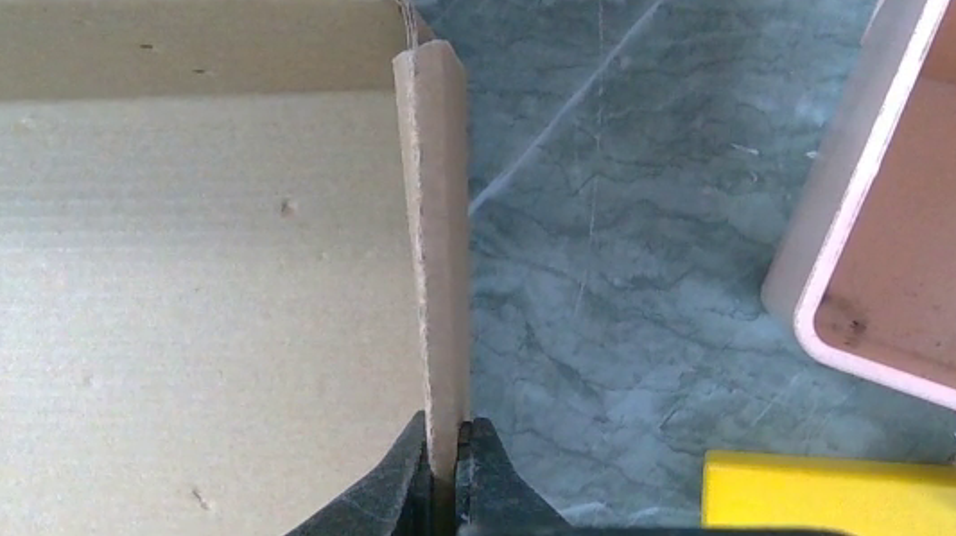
Measure the gap from the fingertips to the yellow block.
Answer: 10.8 cm.
What's the left-right separation from the fingertips to the box near (906, 282)?
Answer: 10.0 cm right.
how far ahead of the gripper tips is the box near (906, 282) along its axis
Answer: 3.1 cm.
